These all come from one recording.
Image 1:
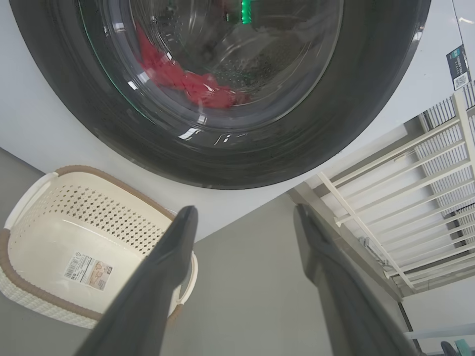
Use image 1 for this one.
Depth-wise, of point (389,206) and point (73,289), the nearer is point (73,289).
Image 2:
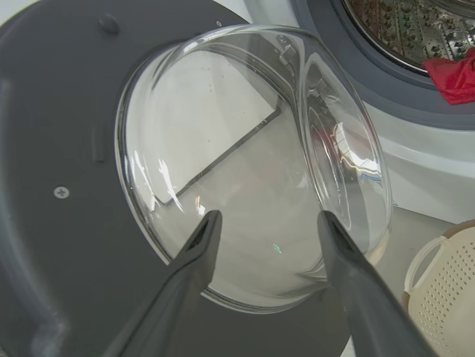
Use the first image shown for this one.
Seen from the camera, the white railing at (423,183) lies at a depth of 165 centimeters.
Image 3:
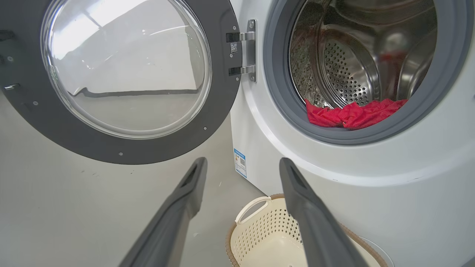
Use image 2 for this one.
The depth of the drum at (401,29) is 50 centimeters.
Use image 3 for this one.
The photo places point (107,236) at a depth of 57 centimeters.
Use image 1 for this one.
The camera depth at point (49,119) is 41 centimeters.
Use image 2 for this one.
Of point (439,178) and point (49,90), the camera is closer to point (49,90).
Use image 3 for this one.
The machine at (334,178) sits 39 centimeters from the camera.
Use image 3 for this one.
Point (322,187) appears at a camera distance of 42 centimeters.
